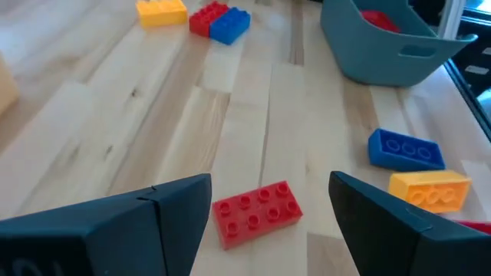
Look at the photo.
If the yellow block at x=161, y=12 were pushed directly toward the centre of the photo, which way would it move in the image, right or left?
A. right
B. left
A
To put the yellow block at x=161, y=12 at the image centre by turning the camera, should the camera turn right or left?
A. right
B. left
B
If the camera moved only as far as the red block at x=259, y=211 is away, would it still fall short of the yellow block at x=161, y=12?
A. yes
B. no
A
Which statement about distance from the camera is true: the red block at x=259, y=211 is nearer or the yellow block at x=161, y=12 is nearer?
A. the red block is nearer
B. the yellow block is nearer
A
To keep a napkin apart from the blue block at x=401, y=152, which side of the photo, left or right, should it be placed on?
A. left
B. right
A
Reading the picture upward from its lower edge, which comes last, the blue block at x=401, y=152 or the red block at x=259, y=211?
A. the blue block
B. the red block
A
